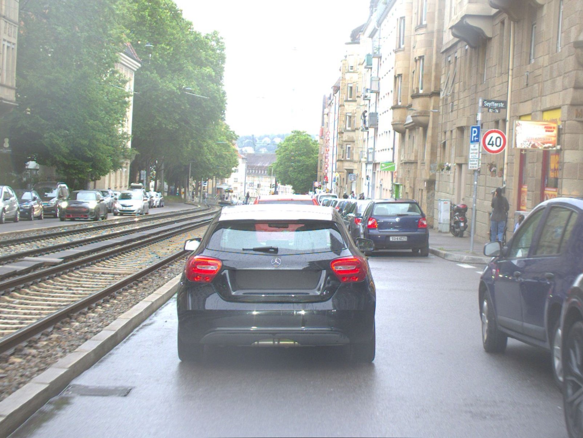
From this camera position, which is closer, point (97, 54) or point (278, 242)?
point (278, 242)

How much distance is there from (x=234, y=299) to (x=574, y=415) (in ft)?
11.4

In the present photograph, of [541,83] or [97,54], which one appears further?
[97,54]

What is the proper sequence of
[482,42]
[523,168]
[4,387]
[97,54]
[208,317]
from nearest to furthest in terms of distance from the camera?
[4,387]
[208,317]
[523,168]
[482,42]
[97,54]

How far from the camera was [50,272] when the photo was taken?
20.5 m

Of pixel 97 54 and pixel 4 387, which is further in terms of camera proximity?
pixel 97 54

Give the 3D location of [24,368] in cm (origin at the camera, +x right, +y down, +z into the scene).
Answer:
(-224, 124, 1049)

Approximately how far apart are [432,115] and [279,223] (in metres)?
50.9

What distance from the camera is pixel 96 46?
250ft

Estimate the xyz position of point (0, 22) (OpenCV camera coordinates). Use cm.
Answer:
(-1513, -1015, 6517)

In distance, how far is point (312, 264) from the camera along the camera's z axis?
10.5 metres

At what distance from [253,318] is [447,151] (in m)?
49.8

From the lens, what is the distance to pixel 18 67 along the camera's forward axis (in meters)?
66.6

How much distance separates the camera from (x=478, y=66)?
4796 centimetres

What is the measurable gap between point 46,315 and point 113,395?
20.2 ft

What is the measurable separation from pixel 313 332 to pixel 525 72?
2869 centimetres

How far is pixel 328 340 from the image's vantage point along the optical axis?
33.9 feet

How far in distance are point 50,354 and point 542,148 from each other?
2463 cm

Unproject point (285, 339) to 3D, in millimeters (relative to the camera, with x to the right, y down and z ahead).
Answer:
(-47, 996, 10389)

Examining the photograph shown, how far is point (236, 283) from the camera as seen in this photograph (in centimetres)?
1043

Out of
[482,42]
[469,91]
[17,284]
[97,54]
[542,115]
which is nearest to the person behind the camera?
[17,284]

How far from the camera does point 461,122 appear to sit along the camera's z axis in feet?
171

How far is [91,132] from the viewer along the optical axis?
237 feet
